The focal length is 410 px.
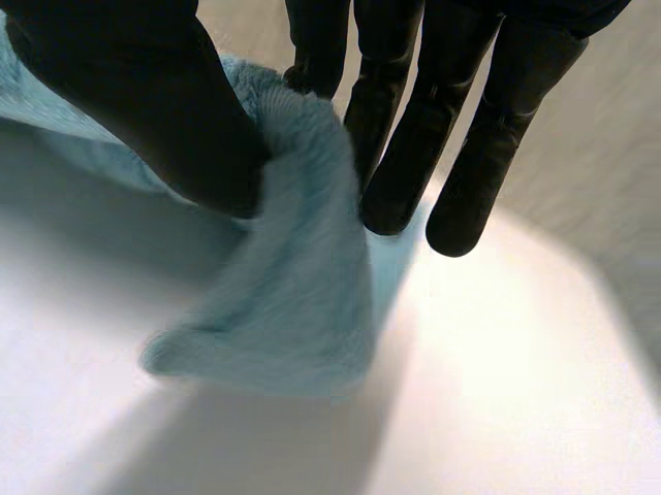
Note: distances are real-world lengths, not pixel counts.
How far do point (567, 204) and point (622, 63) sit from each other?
0.656 feet

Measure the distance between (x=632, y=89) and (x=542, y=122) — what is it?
0.111 m

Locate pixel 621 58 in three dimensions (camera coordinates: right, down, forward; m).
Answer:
(0.390, -0.247, 0.534)

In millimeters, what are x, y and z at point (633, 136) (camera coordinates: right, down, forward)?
(426, -150, 560)

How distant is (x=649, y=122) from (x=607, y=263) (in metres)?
0.212

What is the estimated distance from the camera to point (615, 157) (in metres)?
0.576

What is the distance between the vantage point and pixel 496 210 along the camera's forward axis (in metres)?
0.658

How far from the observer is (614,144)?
57.1 centimetres

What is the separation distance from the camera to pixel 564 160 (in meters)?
0.600

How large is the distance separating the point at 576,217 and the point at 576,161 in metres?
0.086

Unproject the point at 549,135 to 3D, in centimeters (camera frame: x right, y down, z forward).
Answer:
(32.8, -16.0, 59.5)

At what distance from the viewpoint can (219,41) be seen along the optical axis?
0.723 m

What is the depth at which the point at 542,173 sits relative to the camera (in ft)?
2.022

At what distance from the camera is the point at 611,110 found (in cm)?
55.8

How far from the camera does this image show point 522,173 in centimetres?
62.7

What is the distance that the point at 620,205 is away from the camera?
0.595 meters

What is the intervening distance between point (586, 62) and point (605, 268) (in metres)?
0.310

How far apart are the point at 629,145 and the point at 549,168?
0.102m
